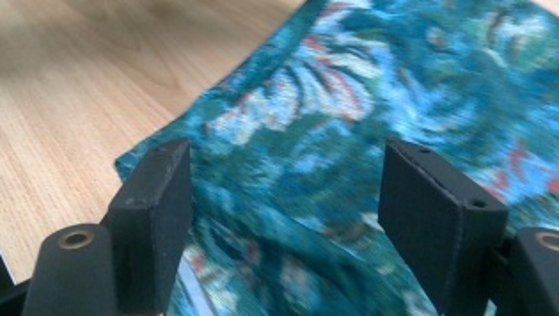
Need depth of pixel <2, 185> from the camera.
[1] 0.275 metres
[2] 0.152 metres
[2]
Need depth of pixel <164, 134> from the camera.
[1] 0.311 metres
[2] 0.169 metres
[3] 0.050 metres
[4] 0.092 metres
[2]
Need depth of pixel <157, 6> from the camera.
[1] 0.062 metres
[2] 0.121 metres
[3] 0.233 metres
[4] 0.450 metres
[3]
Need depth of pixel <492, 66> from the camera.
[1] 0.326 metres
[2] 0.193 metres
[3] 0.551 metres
[2]
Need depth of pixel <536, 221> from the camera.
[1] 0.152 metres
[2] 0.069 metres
[1]
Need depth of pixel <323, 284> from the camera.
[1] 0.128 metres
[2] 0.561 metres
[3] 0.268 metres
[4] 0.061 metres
[1]
